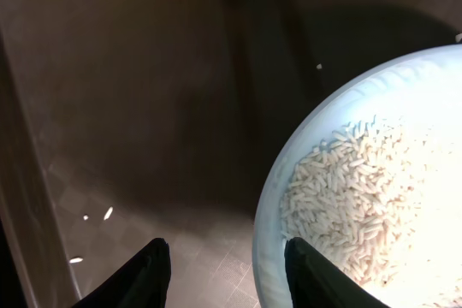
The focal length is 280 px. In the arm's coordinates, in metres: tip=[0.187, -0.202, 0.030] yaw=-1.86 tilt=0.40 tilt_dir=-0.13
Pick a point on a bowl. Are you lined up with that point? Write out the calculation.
Bowl: pixel (432, 86)
Going straight down, the gripper lands at: (227, 221)
Gap right in the image ≈ 0.085 m
Gap up in the image ≈ 0.061 m
Image right, in the arm's axes = (cos(yaw), sin(yaw)) = (cos(-1.86), sin(-1.86)) = (-0.285, -0.958)
Image up, in the arm's axes = (-sin(yaw), cos(yaw)) = (0.958, -0.285)
Move = gap right × image right + gap up × image up = 0.085 × (-0.285, -0.958) + 0.061 × (0.958, -0.285) = (0.034, -0.099) m
New position = tip + move = (0.187, -0.202) + (0.034, -0.099) = (0.221, -0.301) m
Length of the move = √(0.034² + (-0.099)²) = 0.105 m
Lined up (within 0.02 m)? 0.105 ≥ 0.02, so no
